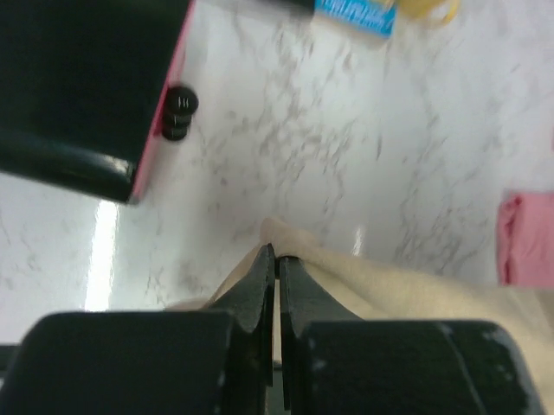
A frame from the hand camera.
* **the surface at (315,56) camera distance:** 50.6 cm
* **depth to the surface at (44,170):** 24.5 cm
* **the surface at (41,157) vs the surface at (519,262) nearer:** the surface at (41,157)
* **camera-nearest of the surface at (164,33) and the surface at (444,151):** the surface at (164,33)
* **the surface at (401,245) distance from viewpoint:** 55.7 cm
* **spatial distance the surface at (164,33) to the surface at (315,56):** 29.9 cm
* **the surface at (44,170) ↔ the surface at (41,157) distance:** 1.0 cm
* **the surface at (519,262) to the surface at (444,151) straight line:** 25.8 cm
